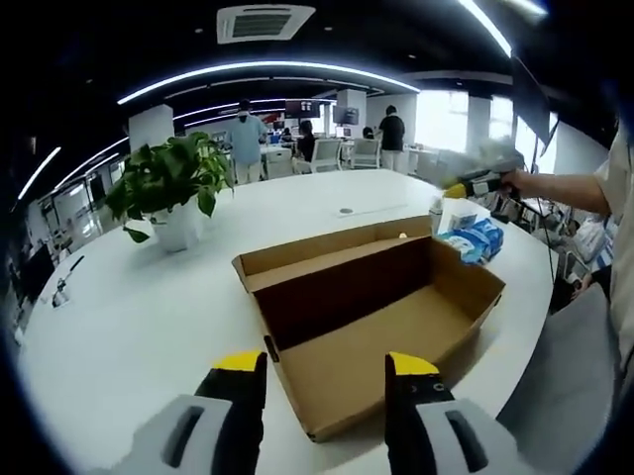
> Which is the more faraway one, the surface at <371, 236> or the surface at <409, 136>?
surface at <409, 136>
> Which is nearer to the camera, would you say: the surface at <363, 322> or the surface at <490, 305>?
surface at <490, 305>
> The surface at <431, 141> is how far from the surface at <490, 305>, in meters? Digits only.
5.22
